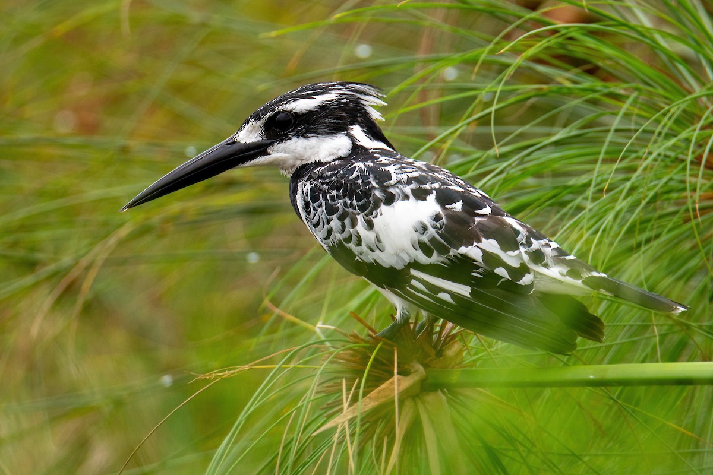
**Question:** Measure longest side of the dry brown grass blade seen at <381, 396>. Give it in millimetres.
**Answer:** 55 millimeters

